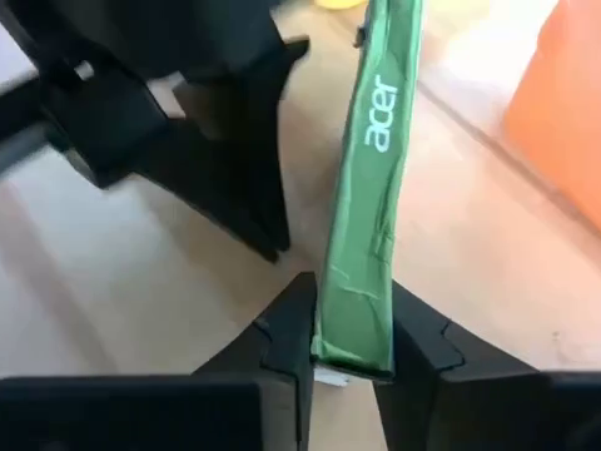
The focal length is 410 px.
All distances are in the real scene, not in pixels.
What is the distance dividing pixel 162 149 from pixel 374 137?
0.180ft

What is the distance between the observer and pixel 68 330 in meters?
0.160

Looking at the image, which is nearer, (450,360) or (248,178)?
(450,360)

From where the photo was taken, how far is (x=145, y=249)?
0.571 ft

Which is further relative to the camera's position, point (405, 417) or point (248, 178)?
point (248, 178)

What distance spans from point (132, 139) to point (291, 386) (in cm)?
7.7

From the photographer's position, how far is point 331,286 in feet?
0.260

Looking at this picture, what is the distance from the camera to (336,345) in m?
0.075

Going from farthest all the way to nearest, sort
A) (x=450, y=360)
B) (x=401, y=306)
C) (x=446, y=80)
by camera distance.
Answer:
(x=446, y=80) → (x=401, y=306) → (x=450, y=360)

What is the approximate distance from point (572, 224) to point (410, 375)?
15.3 cm

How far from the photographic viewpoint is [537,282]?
169mm

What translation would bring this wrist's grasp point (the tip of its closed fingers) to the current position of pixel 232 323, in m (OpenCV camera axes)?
(-0.039, 0.020, 0.053)

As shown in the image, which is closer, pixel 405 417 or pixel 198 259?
pixel 405 417

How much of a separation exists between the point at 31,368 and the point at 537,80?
0.232 m

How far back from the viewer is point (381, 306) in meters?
0.078

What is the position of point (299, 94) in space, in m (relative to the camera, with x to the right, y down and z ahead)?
(0.000, -0.067, 0.209)

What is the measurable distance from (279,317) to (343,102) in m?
0.154

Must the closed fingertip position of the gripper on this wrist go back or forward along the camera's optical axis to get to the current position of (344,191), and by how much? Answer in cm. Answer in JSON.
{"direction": "back", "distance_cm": 2.3}

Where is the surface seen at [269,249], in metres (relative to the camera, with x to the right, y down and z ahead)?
(-0.012, 0.009, 0.156)

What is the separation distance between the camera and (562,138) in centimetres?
17.1

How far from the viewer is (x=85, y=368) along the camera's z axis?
0.507 feet

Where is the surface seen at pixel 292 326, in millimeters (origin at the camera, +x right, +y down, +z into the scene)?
(-1, 18, 74)

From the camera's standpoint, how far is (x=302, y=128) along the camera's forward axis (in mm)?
200

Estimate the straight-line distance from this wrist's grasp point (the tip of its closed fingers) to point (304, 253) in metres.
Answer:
0.066

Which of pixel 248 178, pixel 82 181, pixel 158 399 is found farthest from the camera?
pixel 82 181

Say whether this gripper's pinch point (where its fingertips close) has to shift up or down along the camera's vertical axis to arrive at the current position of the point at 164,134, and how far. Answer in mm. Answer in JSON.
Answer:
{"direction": "up", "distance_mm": 42}

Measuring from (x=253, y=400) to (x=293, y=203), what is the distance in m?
0.152
